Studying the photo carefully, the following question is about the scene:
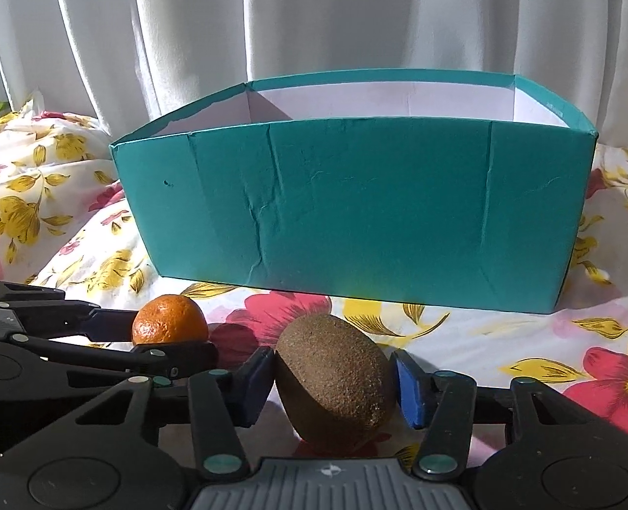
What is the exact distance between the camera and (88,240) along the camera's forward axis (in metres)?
0.349

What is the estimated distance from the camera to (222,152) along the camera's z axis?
18.5 centimetres

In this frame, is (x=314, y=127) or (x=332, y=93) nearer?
(x=314, y=127)

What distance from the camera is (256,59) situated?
40.9 centimetres

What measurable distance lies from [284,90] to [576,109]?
28.1 centimetres

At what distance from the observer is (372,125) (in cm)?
15.2

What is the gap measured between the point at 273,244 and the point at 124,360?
112 mm

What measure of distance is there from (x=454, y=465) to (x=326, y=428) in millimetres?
64

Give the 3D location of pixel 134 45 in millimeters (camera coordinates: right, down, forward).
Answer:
(-276, -321, 441)

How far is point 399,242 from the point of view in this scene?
0.184m

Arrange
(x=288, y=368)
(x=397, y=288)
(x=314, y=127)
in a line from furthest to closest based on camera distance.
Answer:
(x=397, y=288) > (x=314, y=127) > (x=288, y=368)

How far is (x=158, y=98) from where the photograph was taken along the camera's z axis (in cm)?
46.7

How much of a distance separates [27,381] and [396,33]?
480 millimetres

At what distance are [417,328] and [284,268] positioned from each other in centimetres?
8.6

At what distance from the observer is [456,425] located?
6.5 centimetres

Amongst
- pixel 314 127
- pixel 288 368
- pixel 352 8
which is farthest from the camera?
pixel 352 8

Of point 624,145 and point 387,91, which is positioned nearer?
point 387,91

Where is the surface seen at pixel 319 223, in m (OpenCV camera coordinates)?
(0.003, -0.017, 0.193)

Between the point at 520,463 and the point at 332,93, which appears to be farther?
the point at 332,93

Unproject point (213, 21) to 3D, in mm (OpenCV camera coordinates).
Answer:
(-133, -304, 392)

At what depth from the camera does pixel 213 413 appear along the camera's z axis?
0.072 meters

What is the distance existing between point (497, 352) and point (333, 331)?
0.099 metres

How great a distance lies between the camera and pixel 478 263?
0.176m
